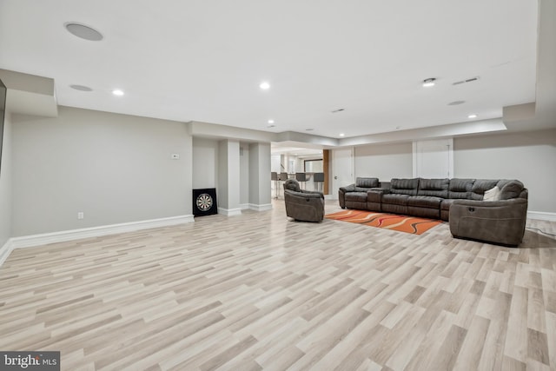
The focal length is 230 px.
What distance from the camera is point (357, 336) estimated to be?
1706mm

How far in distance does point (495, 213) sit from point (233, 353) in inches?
174

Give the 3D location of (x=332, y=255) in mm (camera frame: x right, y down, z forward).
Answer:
(794, 1029, 3371)

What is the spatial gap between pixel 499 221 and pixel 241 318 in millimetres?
4261

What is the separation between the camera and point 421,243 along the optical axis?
3904mm

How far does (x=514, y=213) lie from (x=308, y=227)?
3.42m

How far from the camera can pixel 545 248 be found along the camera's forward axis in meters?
3.59

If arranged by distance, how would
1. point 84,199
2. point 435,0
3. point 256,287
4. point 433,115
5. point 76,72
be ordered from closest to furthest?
point 435,0
point 256,287
point 76,72
point 84,199
point 433,115

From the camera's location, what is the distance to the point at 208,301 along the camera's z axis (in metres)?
2.20

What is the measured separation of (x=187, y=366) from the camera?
4.76 feet

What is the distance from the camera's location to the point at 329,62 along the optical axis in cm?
275

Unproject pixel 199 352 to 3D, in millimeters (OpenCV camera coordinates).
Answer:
(-537, 1139, 1574)

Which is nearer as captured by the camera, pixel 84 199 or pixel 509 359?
pixel 509 359

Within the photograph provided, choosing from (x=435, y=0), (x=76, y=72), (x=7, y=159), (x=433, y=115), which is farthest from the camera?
(x=433, y=115)

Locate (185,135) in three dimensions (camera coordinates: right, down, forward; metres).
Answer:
(-2.34, -1.27, 5.82)

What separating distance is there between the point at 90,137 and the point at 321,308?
5204 mm

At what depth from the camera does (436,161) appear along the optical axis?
7.13 m

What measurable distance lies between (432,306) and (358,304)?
66 centimetres

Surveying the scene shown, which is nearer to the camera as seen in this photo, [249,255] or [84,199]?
[249,255]

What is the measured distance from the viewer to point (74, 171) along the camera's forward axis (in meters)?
4.37

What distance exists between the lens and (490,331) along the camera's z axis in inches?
69.2

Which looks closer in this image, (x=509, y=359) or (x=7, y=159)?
(x=509, y=359)

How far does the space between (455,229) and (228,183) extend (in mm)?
5378
